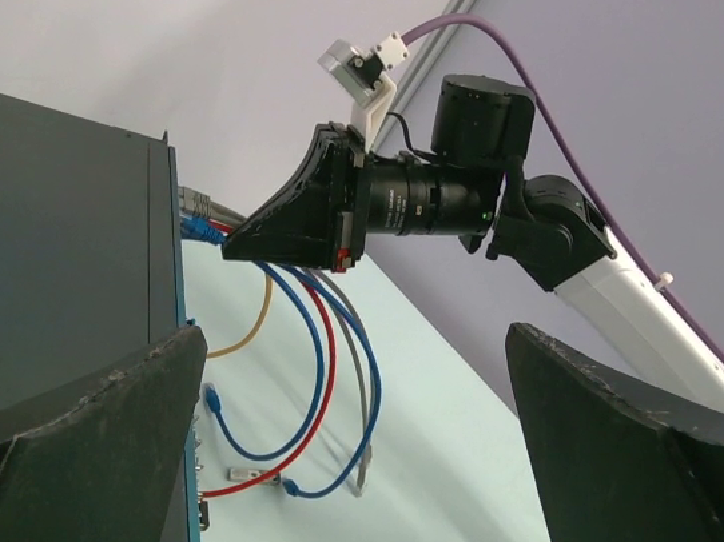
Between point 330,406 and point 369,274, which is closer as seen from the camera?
point 330,406

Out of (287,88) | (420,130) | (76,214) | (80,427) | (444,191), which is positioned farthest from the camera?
(420,130)

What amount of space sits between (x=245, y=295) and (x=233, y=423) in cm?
21.0

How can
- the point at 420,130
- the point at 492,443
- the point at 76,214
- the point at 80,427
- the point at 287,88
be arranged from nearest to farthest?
the point at 80,427, the point at 76,214, the point at 287,88, the point at 492,443, the point at 420,130

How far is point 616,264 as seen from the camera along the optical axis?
15.61 inches

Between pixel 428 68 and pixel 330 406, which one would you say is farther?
pixel 428 68

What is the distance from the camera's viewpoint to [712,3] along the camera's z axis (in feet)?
2.202

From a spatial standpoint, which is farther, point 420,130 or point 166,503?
point 420,130

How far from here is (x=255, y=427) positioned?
629mm

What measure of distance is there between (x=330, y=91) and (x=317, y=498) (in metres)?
0.555

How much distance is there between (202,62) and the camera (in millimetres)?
561

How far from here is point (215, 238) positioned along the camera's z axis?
0.389 m

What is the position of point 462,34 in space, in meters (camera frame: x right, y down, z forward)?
(0.164, -0.391, 0.856)

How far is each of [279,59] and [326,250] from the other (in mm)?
368

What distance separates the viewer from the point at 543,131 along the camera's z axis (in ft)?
2.719

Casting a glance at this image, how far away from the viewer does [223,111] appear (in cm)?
64.0

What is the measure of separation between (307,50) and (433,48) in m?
0.296

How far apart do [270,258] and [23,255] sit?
6.50 inches

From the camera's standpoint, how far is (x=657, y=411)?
0.083 meters

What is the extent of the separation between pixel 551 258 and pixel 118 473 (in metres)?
0.364

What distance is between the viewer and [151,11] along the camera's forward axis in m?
0.475

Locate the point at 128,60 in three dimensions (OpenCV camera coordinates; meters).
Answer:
(-0.225, -0.203, 0.496)

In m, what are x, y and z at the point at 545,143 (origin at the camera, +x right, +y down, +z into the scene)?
(0.290, -0.204, 0.830)
